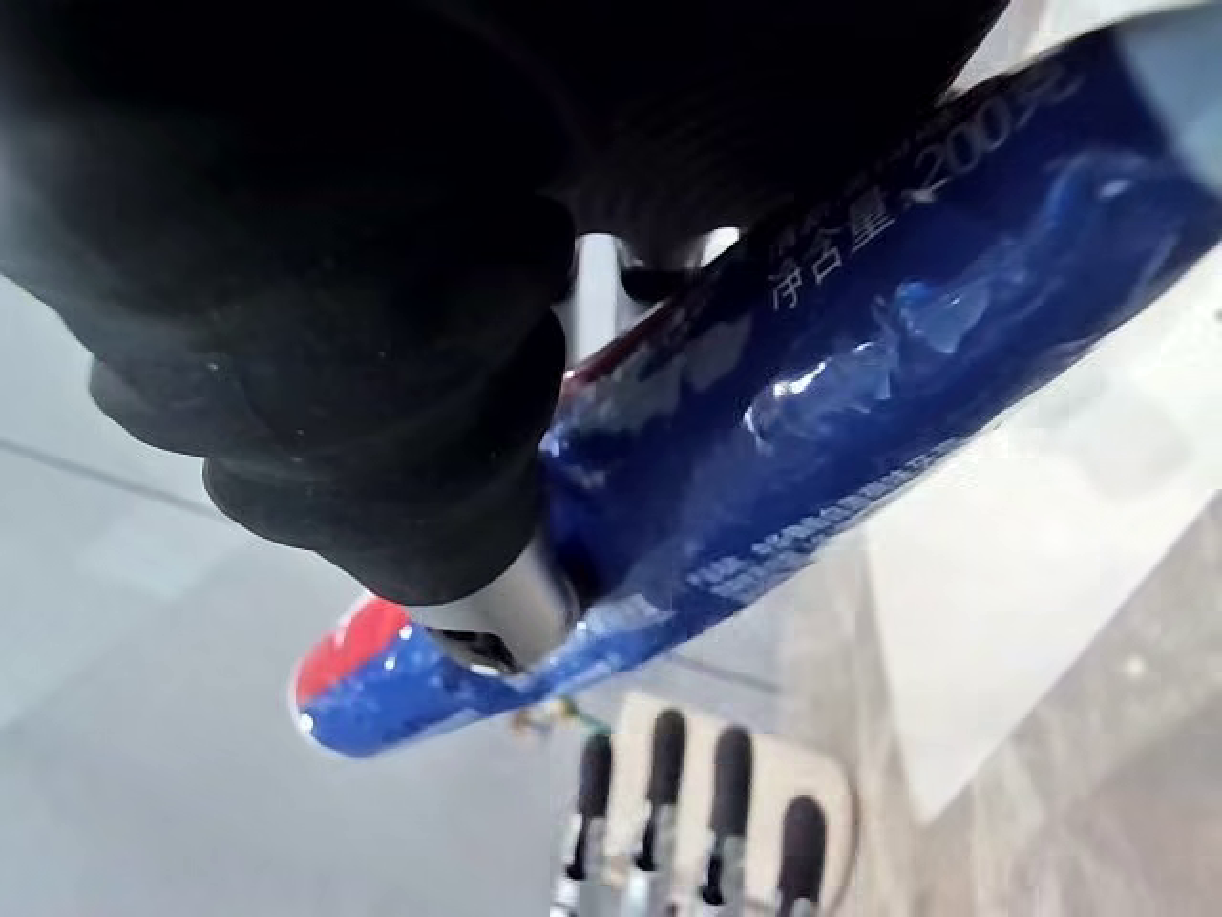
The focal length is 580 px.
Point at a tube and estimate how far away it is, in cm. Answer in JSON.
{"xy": [802, 423], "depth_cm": 7.8}
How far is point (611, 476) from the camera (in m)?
0.096
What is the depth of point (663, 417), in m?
0.089
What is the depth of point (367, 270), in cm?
4.6
